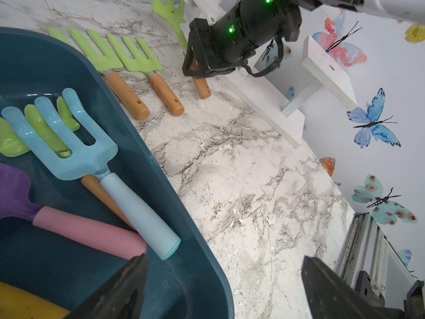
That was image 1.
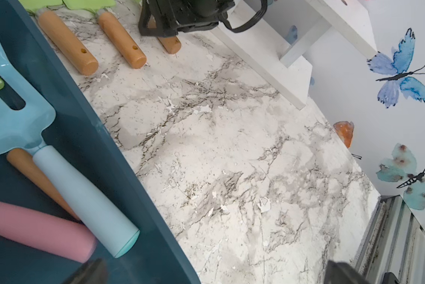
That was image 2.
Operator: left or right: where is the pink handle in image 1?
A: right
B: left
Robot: B
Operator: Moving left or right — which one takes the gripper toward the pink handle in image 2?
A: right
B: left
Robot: B
